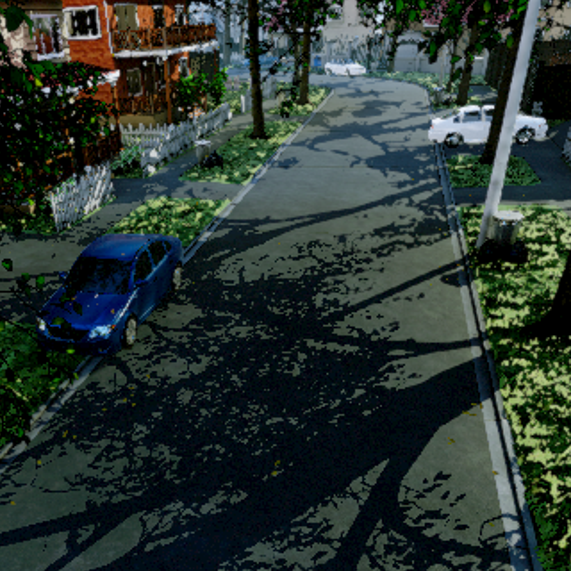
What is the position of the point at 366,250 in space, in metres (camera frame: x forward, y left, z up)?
(15.63, -1.99, 0.76)

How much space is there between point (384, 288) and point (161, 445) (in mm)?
7044

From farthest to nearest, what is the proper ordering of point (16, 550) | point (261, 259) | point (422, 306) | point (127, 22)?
point (127, 22), point (261, 259), point (422, 306), point (16, 550)

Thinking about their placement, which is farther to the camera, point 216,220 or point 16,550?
point 216,220

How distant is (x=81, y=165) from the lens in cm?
2298

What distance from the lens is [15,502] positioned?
22.2 ft

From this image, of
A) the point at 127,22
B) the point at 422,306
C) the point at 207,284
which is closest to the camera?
the point at 422,306

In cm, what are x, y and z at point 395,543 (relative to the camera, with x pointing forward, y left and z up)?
(643, -127, -301)

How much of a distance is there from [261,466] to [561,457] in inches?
156

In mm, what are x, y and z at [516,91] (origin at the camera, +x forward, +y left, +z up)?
(14004, -4775, 3920)

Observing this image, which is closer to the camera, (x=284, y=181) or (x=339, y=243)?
(x=339, y=243)

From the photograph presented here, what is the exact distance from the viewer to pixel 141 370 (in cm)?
994

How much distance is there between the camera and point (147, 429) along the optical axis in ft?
27.3

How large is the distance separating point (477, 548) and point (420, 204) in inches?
562

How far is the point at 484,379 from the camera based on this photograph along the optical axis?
991cm

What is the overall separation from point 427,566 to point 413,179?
1789 cm

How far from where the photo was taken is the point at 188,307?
40.7 feet

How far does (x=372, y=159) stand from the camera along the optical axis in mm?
25760

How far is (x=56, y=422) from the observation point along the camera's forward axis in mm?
8453

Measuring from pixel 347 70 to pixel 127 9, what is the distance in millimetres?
27264

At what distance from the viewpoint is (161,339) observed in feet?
36.1

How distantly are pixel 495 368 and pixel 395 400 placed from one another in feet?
6.67
